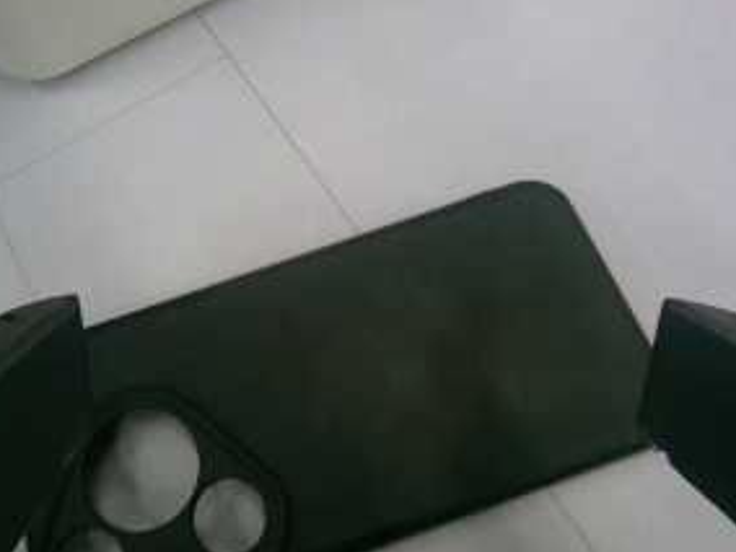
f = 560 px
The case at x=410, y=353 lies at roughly 14.7 centimeters from the camera.
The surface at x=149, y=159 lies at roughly 17.6 centimeters from the camera.
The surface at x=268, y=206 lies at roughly 17.1 centimeters from the camera.
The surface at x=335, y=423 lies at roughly 14.0 centimeters from the camera.
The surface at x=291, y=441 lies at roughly 13.8 centimeters from the camera.
